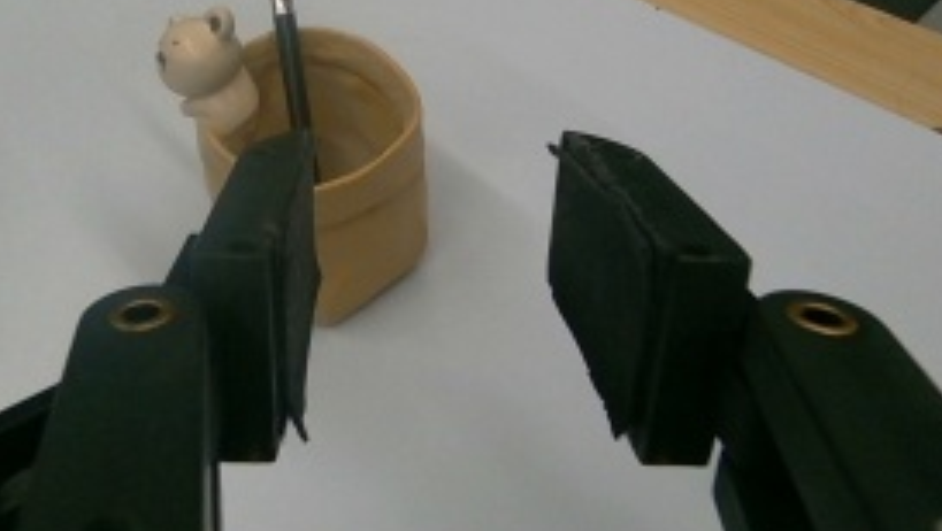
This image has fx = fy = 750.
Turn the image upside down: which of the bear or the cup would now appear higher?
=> the cup
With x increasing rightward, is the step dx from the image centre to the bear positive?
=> no
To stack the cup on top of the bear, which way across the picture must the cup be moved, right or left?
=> left
